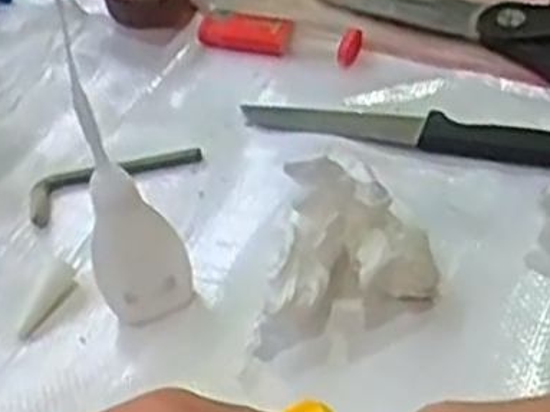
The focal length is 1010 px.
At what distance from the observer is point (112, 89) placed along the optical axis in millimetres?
521

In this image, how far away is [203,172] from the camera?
466 mm

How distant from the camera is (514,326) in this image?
38.3 centimetres

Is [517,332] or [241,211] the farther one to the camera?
[241,211]

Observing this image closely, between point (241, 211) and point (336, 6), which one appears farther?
point (336, 6)

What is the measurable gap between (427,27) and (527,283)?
18.2cm

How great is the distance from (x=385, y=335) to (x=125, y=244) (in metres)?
0.10

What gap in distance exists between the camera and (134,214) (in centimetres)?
38.2

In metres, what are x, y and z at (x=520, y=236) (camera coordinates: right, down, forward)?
(0.100, 0.012, 0.413)

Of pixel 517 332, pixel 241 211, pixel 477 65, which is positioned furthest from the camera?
pixel 477 65

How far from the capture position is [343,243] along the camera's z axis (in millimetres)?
401

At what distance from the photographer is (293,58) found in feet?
1.69

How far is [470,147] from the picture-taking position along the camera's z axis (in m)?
0.46

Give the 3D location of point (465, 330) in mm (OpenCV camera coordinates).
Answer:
(73, 48, 387)

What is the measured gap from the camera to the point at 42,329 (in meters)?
0.41

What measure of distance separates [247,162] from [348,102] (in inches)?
2.36

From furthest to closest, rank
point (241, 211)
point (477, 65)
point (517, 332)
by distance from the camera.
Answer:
point (477, 65) > point (241, 211) > point (517, 332)

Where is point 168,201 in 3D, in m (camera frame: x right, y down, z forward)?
(-0.047, -0.002, 0.455)

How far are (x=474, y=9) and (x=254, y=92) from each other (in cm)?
12.0

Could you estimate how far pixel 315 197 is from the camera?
378 millimetres

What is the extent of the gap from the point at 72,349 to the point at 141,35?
0.21 m

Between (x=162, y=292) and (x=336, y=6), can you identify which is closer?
(x=162, y=292)

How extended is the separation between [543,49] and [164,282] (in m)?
0.23
